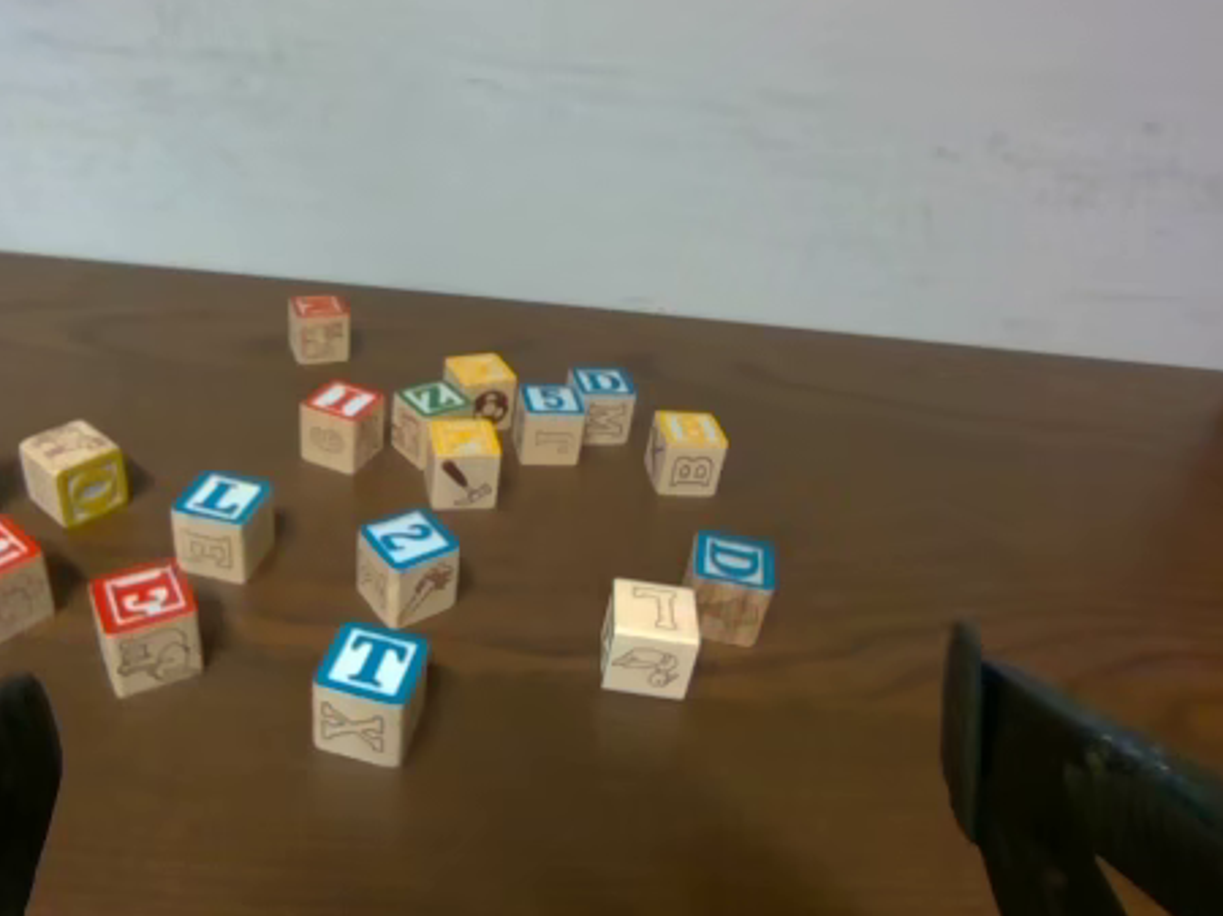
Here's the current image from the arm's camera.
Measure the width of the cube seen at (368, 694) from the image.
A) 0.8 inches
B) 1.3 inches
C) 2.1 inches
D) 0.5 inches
B
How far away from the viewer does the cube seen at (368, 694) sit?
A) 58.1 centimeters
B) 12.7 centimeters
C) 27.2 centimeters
C
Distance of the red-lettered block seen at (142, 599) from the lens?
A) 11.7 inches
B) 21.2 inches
A
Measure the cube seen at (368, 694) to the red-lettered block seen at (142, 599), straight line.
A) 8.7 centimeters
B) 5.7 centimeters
A
